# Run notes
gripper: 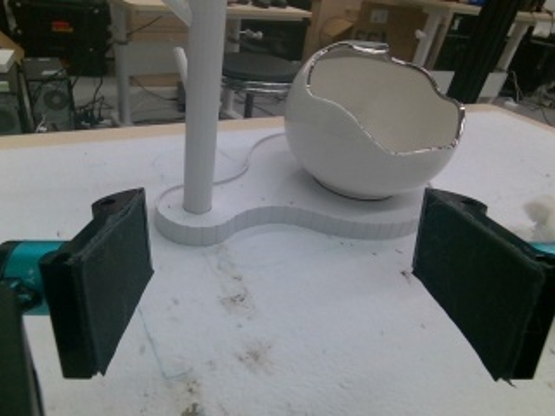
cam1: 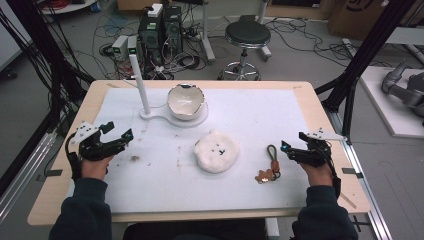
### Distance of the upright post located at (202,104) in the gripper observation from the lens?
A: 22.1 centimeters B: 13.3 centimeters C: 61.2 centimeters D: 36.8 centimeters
A

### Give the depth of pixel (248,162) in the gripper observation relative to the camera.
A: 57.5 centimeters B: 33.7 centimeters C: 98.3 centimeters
B

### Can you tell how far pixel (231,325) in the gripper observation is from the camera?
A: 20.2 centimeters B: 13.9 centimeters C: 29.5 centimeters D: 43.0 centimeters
A

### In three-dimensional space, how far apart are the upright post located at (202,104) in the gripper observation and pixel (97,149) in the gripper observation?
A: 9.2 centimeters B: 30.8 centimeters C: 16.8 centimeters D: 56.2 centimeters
C

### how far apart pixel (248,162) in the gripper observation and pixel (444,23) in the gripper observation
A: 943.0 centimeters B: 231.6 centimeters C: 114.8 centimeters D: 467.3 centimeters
B

